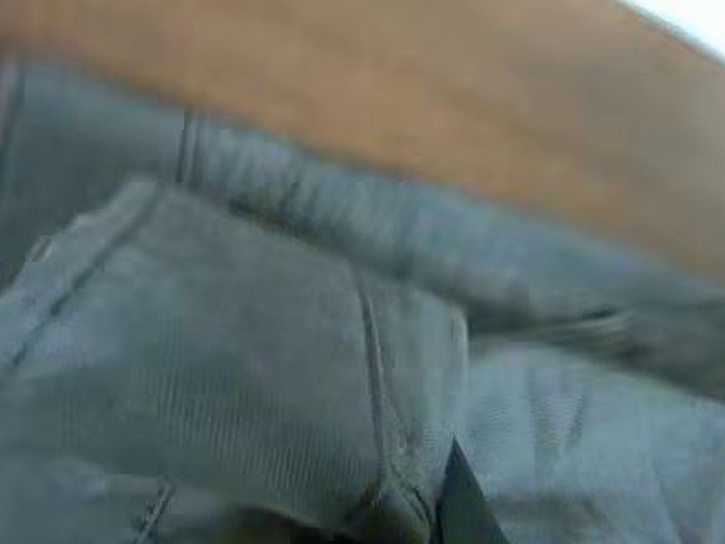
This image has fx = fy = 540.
Which of these is closer to the viewer: point (x=453, y=2) or point (x=111, y=45)? Going with point (x=111, y=45).
Distance of point (x=433, y=276) from the lens, in mm? A rough figure will do. 178 millimetres or so.
what is distance of point (x=407, y=125) to the camera
In mm, please. A rough figure will do. I'd estimate 189 millimetres.
Find the depth of point (x=619, y=309). In mm, please. A rough figure will do. The camera is 200 millimetres from point (x=619, y=309).
